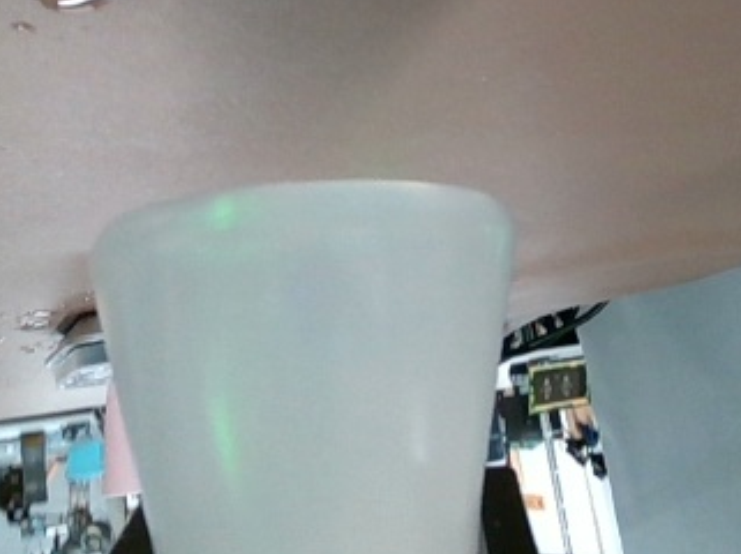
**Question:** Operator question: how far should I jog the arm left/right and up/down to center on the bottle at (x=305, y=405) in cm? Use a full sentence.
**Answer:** To line the gripper up with the bottle at (x=305, y=405), it should move 0.1cm left and 3.5cm up.

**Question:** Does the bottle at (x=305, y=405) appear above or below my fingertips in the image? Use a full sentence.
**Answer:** The bottle at (x=305, y=405) appears above the fingertips in the image.

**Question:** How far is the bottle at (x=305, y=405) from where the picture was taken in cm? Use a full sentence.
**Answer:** The distance from the camera to the bottle at (x=305, y=405) comes out to 11.7cm.

